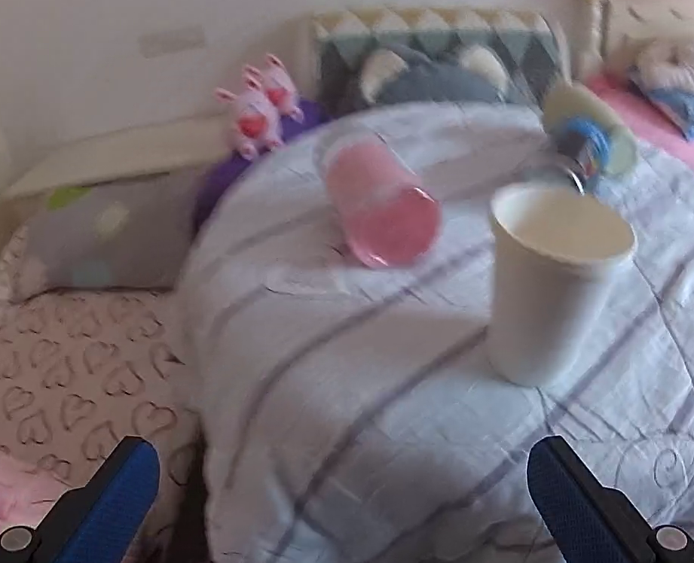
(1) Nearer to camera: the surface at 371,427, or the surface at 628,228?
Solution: surface at 628,228
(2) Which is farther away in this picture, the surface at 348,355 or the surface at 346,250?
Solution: surface at 346,250
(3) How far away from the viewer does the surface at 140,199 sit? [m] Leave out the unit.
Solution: 1.102
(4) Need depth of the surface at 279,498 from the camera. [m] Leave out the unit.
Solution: 0.269
